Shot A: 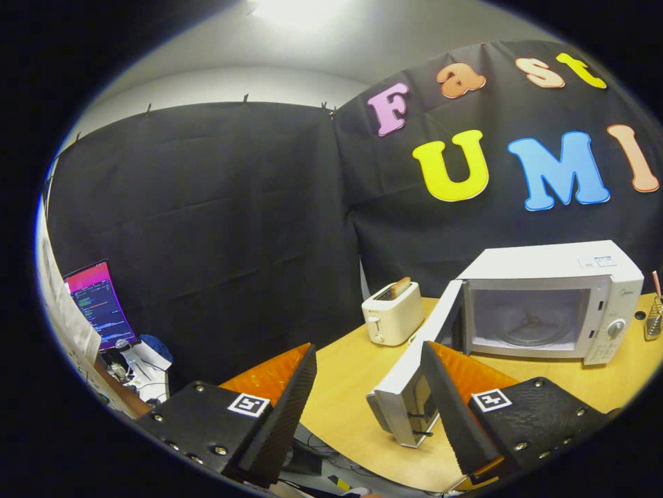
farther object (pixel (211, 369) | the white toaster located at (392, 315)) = pixel (211, 369)
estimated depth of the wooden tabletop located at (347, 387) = 18.1 inches
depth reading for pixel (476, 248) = 28.6 inches
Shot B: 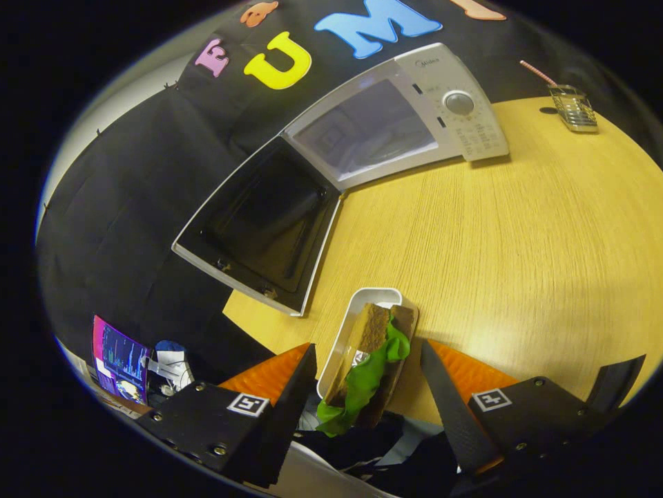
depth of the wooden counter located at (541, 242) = 6.8 inches
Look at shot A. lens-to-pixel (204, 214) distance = 31.5 inches
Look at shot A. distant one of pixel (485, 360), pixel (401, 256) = pixel (401, 256)
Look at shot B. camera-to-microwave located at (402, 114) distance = 12.1 inches
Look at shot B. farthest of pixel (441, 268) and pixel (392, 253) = pixel (392, 253)
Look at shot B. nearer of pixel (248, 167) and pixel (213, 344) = pixel (248, 167)
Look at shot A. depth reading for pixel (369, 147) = 40.1 inches
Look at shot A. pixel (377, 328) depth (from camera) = 23.6 inches
